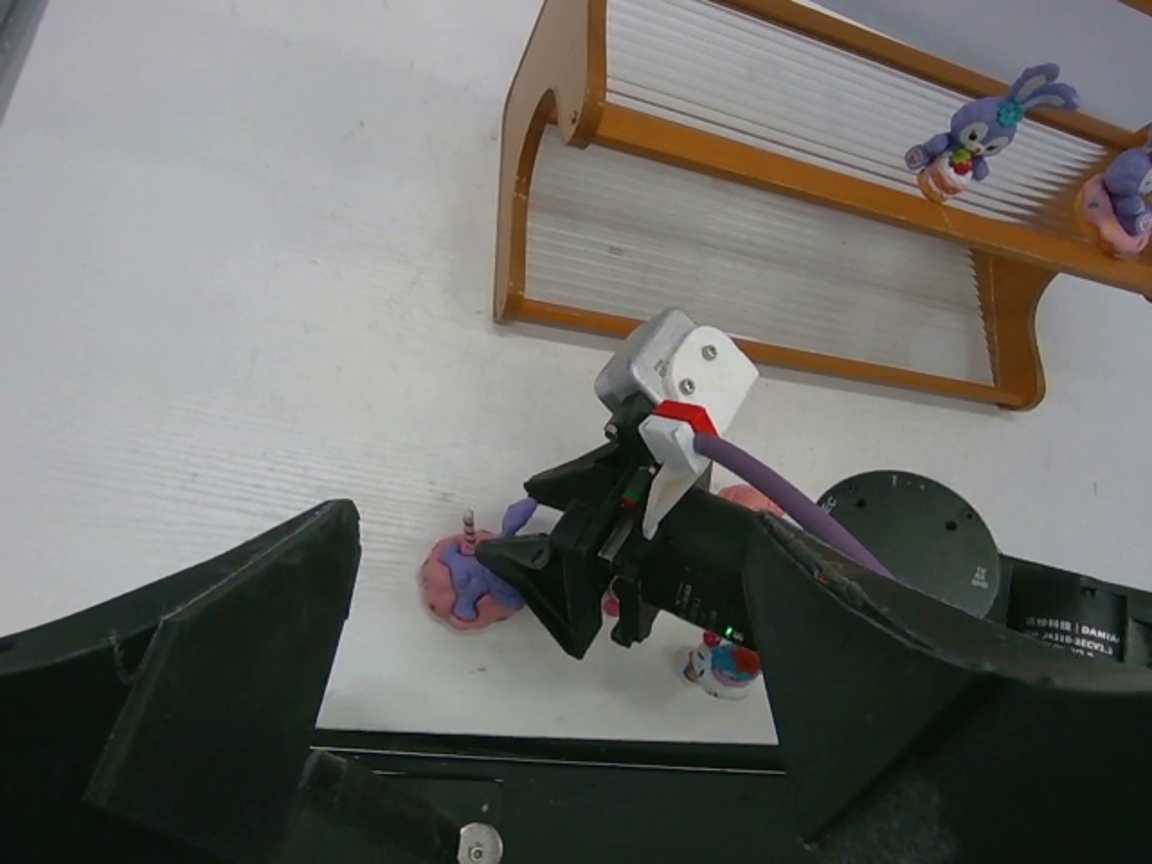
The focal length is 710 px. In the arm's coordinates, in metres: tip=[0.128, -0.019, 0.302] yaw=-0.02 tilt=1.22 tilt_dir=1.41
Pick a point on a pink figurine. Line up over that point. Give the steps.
Pink figurine: at (465, 594)
Spot straight below the gripper: (388, 610)
Error right in the picture: about 0.039 m
Error up in the picture: about 0.008 m
Picture right, in the arm's axes = (cos(yaw), sin(yaw)) = (cos(-0.02), sin(-0.02)) = (1.000, -0.020)
Picture up, in the arm's axes = (-sin(yaw), cos(yaw)) = (0.020, 1.000)
Move = error right * picture right + error up * picture up = 0.039 * (1.000, -0.020) + 0.008 * (0.020, 1.000) = (0.039, 0.007) m
Target = tip + move = (0.128, -0.019) + (0.039, 0.007) = (0.167, -0.012) m
Length of the move = sqrt(0.039^2 + 0.007^2) = 0.040 m
Lined up to begin with (within 0.02 m)? 0.040 >= 0.02, so no
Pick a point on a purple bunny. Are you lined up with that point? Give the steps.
Purple bunny: at (981, 130)
Spot straight below the gripper: (388, 610)
Error right in the picture: about 0.292 m
Error up in the picture: about 0.272 m
Picture right, in the arm's axes = (cos(yaw), sin(yaw)) = (cos(-0.02), sin(-0.02)) = (1.000, -0.020)
Picture up, in the arm's axes = (-sin(yaw), cos(yaw)) = (0.020, 1.000)
Move = error right * picture right + error up * picture up = 0.292 * (1.000, -0.020) + 0.272 * (0.020, 1.000) = (0.297, 0.266) m
Target = tip + move = (0.128, -0.019) + (0.297, 0.266) = (0.425, 0.247) m
Length of the move = sqrt(0.297^2 + 0.266^2) = 0.399 m
Lined up (within 0.02 m)? 0.399 >= 0.02, so no
